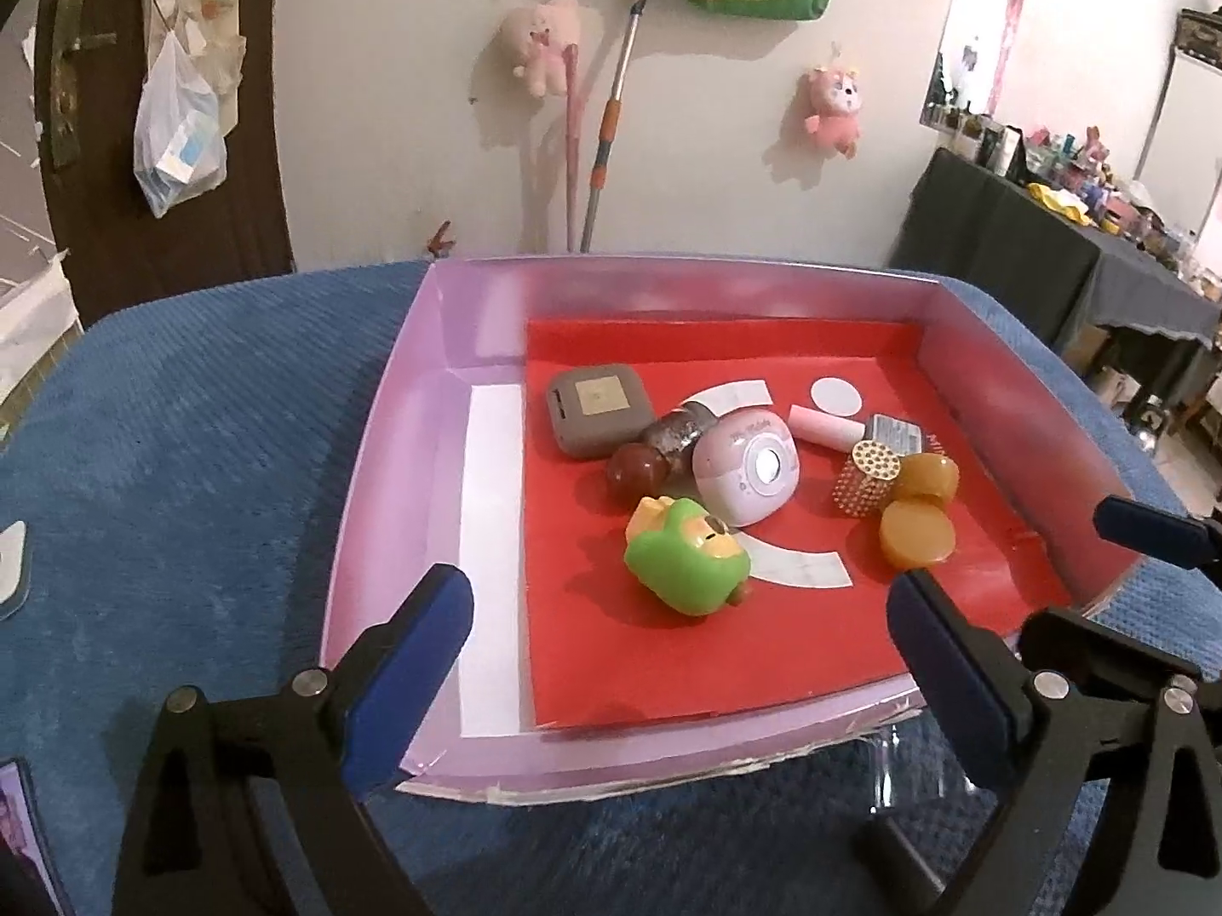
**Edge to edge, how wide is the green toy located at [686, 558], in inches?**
1.9 inches wide.

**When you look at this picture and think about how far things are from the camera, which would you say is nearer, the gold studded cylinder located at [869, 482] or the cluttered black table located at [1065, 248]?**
Going with the gold studded cylinder.

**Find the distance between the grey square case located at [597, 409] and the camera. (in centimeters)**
About 24.2 centimeters from the camera.

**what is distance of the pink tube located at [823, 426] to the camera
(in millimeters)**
The camera is 266 millimeters from the pink tube located at [823, 426].

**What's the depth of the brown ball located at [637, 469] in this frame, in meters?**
Roughly 0.219 meters from the viewpoint.

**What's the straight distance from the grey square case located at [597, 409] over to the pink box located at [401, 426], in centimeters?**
Looks like 9.1 centimeters.

